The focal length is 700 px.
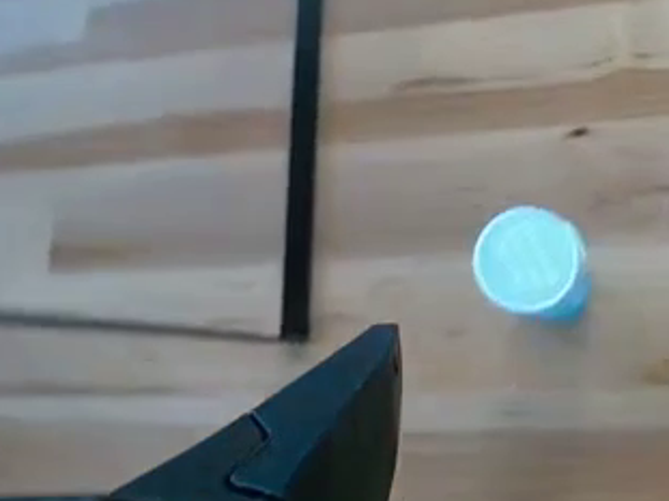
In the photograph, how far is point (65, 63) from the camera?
0.32 m

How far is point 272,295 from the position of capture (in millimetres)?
265

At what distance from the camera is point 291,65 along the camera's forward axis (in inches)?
11.05

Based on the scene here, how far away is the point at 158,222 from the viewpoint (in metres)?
0.29

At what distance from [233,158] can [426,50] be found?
85mm

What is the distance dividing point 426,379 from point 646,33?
14.4 cm

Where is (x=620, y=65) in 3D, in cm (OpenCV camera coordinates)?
(10.0, -6.5, 23.0)

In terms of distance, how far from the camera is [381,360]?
0.296 ft

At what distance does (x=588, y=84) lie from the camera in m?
0.23

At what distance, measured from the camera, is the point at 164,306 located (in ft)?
0.92

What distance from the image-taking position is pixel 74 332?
294mm

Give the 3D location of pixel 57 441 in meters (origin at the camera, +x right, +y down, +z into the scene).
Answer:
(-0.100, 0.071, 0.288)

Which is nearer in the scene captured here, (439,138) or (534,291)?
(534,291)

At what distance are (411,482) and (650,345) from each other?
9.0cm

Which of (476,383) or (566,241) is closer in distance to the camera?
(566,241)

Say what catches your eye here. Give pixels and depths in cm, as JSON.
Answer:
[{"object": "white-capped bottle", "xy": [532, 263], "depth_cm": 16.7}]

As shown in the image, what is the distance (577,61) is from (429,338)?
11.2 centimetres

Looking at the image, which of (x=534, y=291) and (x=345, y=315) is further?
(x=345, y=315)
